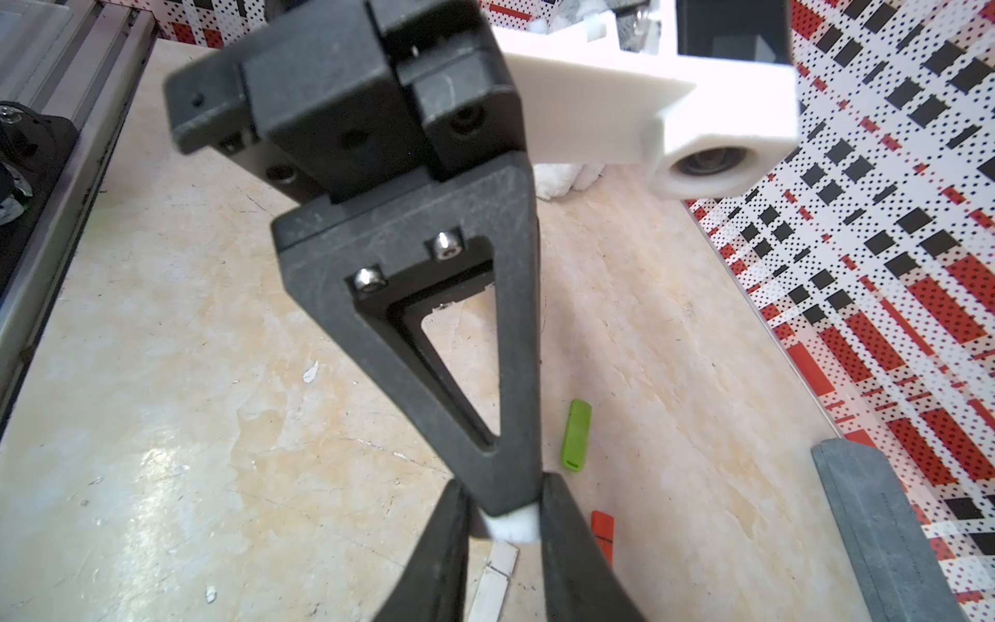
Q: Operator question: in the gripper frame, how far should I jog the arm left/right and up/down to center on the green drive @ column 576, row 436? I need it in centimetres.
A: right by 6.3 centimetres, down by 14.0 centimetres
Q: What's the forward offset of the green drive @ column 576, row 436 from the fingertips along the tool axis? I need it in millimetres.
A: roughly 160 millimetres
